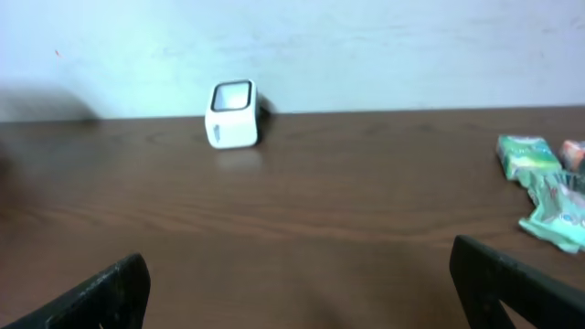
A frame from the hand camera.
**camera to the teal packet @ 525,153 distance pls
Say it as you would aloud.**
thirty-seven centimetres

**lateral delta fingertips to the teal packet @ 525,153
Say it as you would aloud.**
right twenty-nine centimetres

